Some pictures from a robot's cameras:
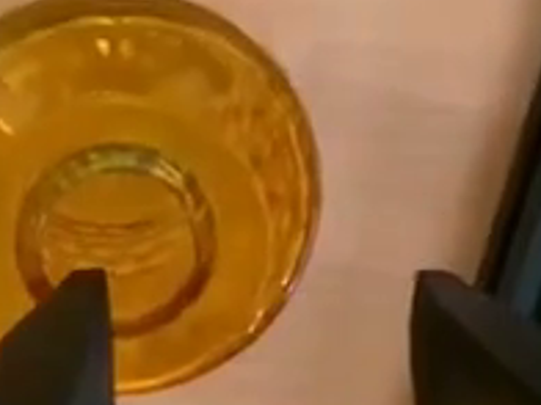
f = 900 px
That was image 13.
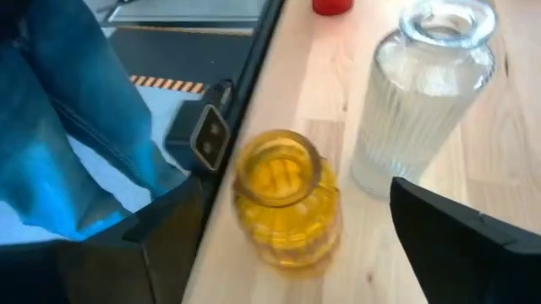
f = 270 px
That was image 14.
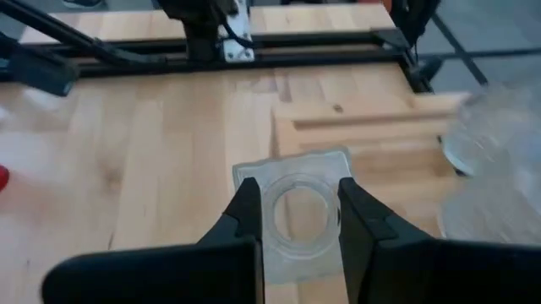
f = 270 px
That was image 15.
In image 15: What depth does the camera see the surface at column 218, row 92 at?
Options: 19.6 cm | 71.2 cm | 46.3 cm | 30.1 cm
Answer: 46.3 cm
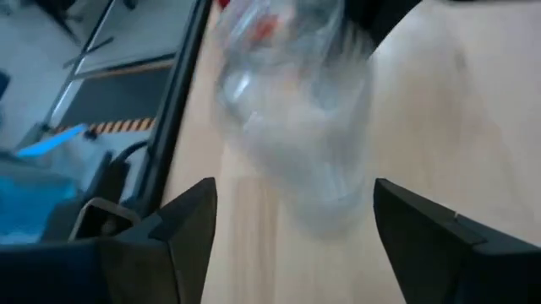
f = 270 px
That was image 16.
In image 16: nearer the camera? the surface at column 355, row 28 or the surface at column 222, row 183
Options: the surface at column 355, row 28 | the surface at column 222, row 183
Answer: the surface at column 355, row 28
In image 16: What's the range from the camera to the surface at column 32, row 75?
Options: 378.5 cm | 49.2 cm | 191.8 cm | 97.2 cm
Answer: 191.8 cm
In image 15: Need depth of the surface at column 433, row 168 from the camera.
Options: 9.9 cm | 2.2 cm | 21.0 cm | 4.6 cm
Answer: 21.0 cm
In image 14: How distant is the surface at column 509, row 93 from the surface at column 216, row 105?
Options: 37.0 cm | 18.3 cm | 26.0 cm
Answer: 26.0 cm
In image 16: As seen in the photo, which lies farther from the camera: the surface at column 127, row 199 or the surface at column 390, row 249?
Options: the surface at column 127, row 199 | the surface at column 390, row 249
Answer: the surface at column 127, row 199
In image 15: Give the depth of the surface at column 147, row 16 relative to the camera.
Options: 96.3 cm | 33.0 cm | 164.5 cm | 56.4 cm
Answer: 56.4 cm
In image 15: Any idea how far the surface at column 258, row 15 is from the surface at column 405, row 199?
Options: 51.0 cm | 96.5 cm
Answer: 51.0 cm
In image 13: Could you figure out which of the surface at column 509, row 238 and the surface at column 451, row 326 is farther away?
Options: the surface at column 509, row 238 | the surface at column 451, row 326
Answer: the surface at column 509, row 238
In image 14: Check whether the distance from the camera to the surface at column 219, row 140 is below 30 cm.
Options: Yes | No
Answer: Yes
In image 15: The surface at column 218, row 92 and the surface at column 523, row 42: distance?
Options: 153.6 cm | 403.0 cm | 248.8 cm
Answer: 248.8 cm
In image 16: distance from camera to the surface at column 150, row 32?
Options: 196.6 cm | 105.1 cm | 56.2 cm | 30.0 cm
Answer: 196.6 cm
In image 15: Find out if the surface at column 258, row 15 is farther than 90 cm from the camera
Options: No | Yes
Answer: No
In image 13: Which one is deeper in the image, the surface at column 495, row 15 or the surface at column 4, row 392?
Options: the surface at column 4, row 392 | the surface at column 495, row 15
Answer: the surface at column 495, row 15
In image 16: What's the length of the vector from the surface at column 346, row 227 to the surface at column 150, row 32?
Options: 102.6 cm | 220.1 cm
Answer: 220.1 cm
